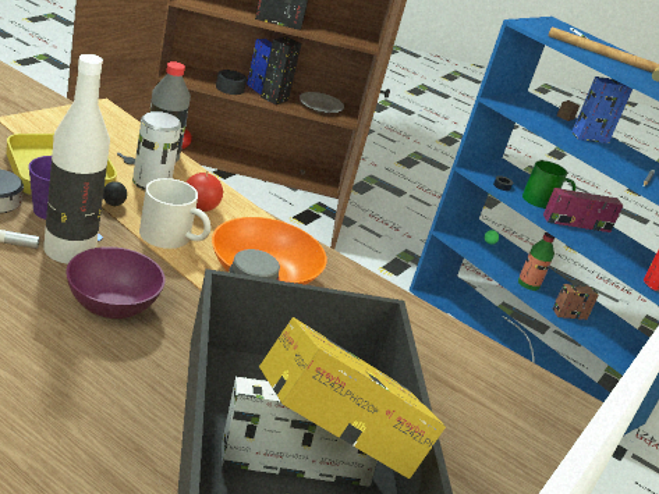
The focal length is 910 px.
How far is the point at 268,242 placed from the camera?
1.413 m

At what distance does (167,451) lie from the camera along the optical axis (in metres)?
1.024

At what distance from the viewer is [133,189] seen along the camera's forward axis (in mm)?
1482

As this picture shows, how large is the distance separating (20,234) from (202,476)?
19.26 inches

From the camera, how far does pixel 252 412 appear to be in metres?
0.992

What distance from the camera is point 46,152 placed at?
151.2 centimetres

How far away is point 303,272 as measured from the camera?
1375 millimetres

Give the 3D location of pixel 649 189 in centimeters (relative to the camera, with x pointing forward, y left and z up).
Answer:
(220.5, -74.8, 13.5)

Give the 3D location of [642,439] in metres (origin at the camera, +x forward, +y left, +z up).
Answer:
(2.490, -0.820, -0.505)

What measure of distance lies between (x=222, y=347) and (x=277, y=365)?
0.289m

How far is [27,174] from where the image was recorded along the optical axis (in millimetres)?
1436

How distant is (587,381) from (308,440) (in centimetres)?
178.2

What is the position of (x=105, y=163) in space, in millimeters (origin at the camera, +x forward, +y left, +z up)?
(1220, 308, 115)

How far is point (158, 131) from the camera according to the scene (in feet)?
4.673

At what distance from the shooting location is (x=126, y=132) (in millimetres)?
1647

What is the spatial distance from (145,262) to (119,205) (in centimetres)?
20.7
